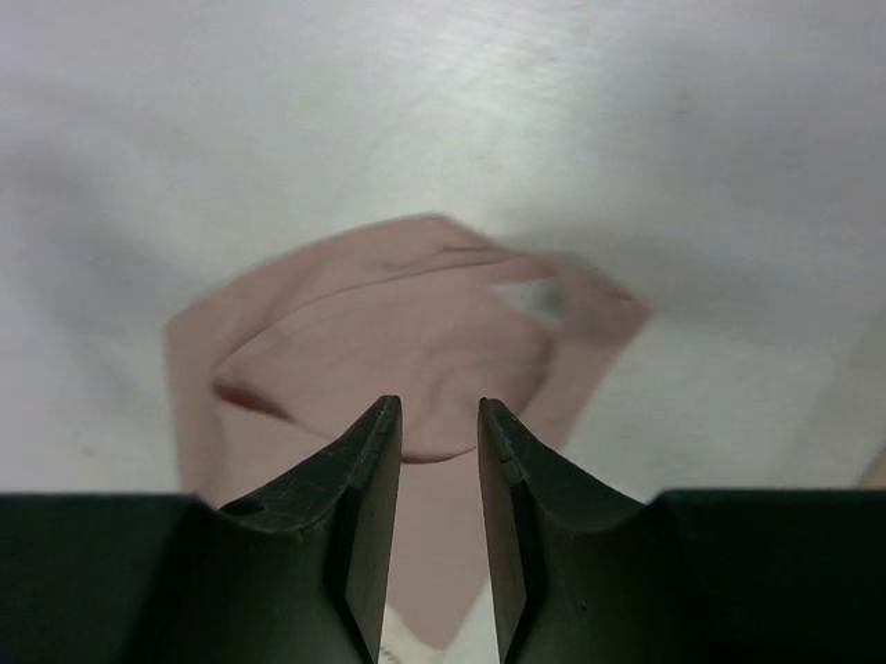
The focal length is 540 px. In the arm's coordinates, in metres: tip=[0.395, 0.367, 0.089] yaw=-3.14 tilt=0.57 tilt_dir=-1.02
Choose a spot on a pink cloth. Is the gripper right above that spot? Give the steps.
Pink cloth: at (389, 307)
Where the gripper would land: (491, 319)
Error right in the picture ≈ -0.044 m
Error up in the picture ≈ 0.000 m
Picture right, in the arm's axes = (cos(yaw), sin(yaw)) = (cos(-3.14), sin(-3.14)) = (-1.000, -0.002)
Picture up, in the arm's axes = (-sin(yaw), cos(yaw)) = (0.002, -1.000)
Move = error right × picture right + error up × picture up = -0.044 × (-1.000, -0.002) + 0.000 × (0.002, -1.000) = (0.044, 0.000) m
Goal = tip + move = (0.395, 0.367) + (0.044, 0.000) = (0.439, 0.367) m
Length of the move = √(0.044² + 0.000²) = 0.044 m
Lined up (within 0.02 m)? 0.044 ≥ 0.02, so no
